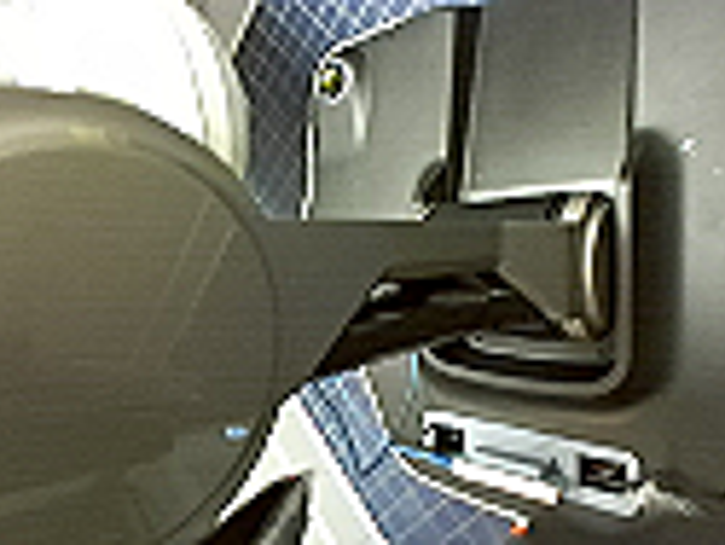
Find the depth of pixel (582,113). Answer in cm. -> Around 49.5 cm.
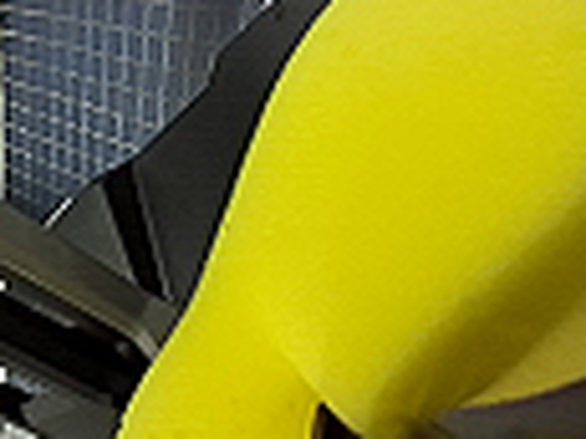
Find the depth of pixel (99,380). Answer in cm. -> Around 26.0 cm.
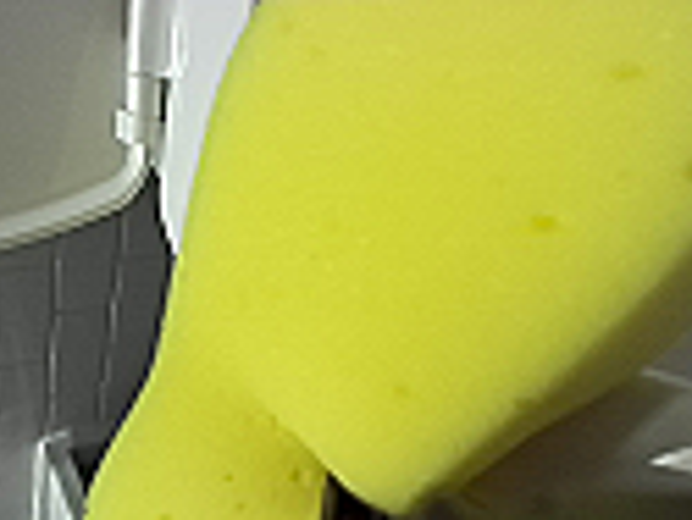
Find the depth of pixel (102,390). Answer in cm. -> Around 74.9 cm.
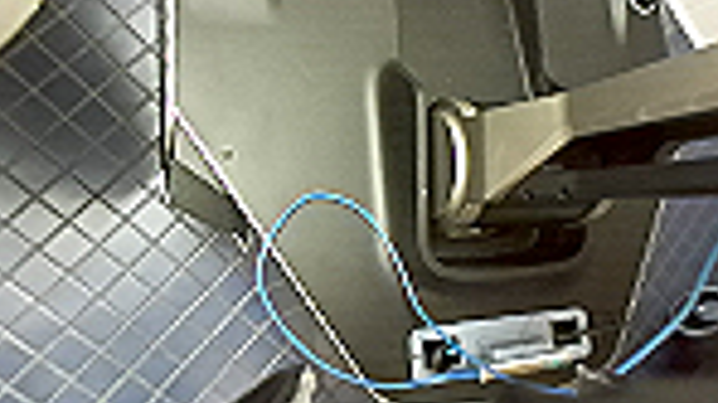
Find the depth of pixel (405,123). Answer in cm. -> Around 42.0 cm.
